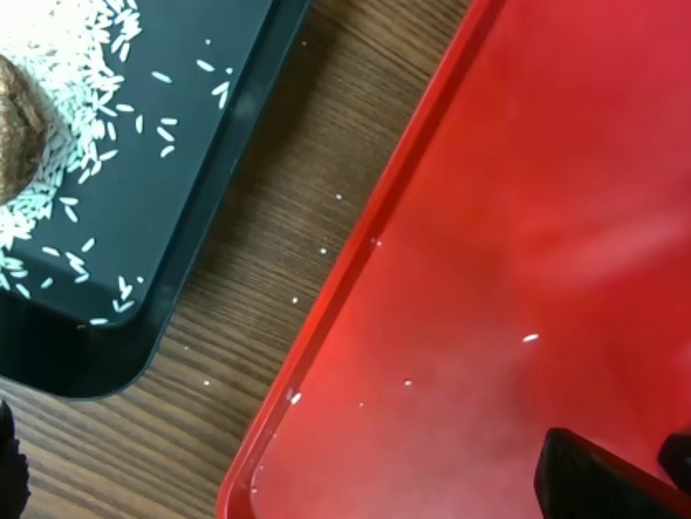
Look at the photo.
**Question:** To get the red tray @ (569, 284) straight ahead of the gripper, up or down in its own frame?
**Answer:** down

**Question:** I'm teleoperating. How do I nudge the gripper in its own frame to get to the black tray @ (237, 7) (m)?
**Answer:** left: 0.014 m; up: 0.071 m; forward: 0.134 m

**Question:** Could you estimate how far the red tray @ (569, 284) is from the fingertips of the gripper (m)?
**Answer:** 0.180 m

